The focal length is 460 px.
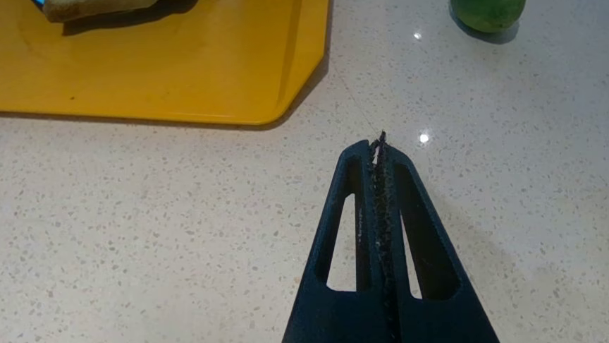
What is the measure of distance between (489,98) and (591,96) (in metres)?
0.10

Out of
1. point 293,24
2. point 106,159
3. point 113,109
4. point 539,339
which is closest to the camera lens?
point 539,339

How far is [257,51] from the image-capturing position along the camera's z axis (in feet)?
1.44

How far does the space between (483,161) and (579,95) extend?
0.12m

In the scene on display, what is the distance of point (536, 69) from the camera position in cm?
41.3

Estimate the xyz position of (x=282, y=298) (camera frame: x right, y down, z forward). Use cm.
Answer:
(-1.4, 8.6, 31.0)

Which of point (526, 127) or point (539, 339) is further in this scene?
point (526, 127)

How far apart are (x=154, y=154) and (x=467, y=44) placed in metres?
0.30

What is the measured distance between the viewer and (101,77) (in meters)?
0.42

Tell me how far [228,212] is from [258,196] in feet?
0.08

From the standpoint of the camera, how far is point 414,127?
15.05 inches

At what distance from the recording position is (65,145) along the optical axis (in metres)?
0.38

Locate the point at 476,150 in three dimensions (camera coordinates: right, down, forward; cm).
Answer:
(14.3, -1.7, 36.8)

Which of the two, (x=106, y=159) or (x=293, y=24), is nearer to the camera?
(x=106, y=159)

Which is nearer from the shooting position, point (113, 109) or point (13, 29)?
point (113, 109)

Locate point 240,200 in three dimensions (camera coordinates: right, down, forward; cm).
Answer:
(-4.7, 2.2, 35.2)

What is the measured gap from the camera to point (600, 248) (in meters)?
0.32

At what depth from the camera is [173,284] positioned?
0.32 m

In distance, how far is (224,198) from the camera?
352 mm

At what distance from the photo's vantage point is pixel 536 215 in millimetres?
335

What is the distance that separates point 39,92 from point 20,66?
0.04 metres

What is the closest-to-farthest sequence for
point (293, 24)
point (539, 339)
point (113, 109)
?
1. point (539, 339)
2. point (113, 109)
3. point (293, 24)

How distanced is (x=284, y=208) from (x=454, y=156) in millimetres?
145
